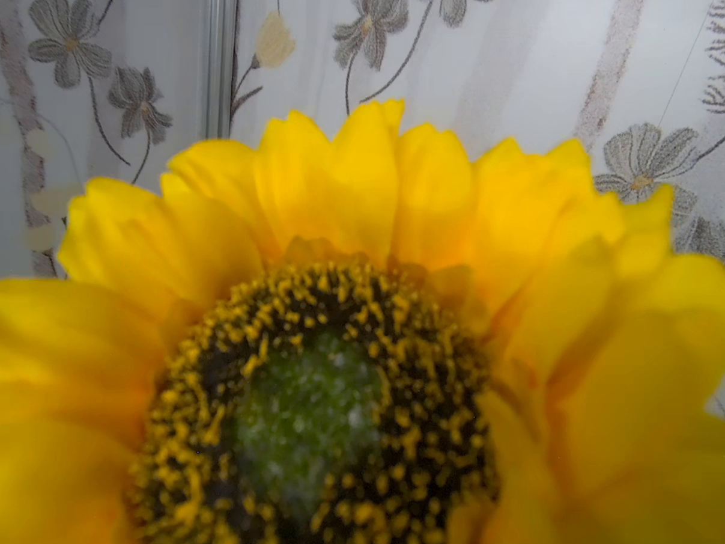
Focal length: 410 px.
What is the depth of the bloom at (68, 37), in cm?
48.2
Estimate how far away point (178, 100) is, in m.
0.636
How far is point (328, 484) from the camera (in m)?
0.075
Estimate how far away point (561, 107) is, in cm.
42.5
